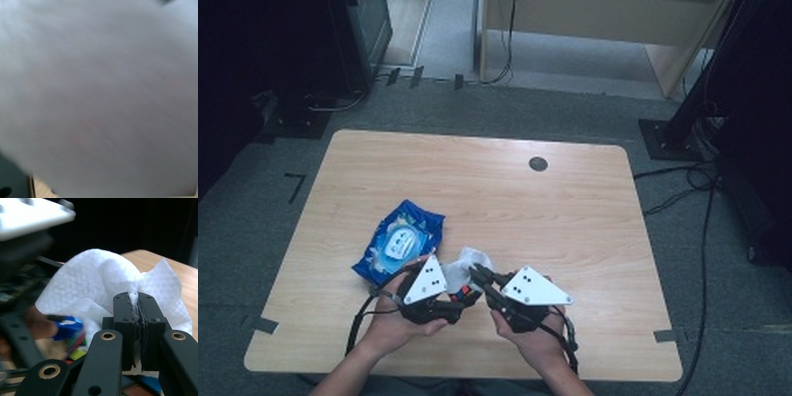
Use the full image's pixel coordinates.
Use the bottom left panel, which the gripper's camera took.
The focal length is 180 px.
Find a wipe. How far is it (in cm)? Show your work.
Pixel: (96, 280)
Opposite edges: (35, 306), (182, 286)
Size in the image = sqrt((182 - 35)^2 + (306 - 286)^2) = 148 px
Real size ≈ 11.0 cm
Distance = focal length * real size / size in the image = 180 * 11.0 / 148 = 13.4 cm
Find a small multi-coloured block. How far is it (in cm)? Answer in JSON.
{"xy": [68, 326], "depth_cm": 26.3}
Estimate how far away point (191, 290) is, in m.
0.437
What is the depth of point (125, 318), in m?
0.094
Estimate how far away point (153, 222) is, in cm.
139.7
